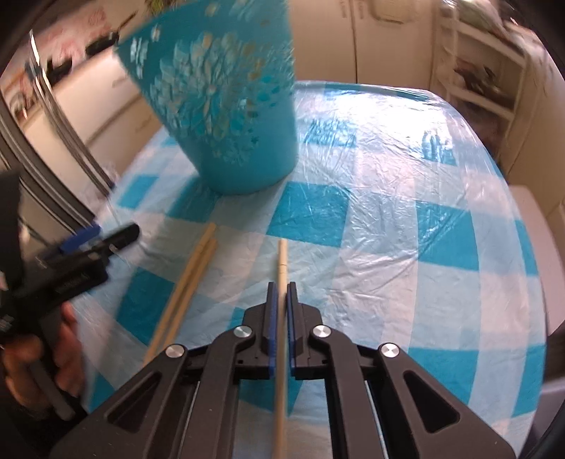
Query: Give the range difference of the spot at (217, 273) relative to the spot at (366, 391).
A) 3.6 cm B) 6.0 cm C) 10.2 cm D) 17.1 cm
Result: C
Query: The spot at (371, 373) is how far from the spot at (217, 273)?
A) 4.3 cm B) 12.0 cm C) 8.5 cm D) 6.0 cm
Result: B
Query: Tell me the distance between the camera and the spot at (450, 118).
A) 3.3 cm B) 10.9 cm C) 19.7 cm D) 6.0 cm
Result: C
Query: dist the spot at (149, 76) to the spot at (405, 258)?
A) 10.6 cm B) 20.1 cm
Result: B
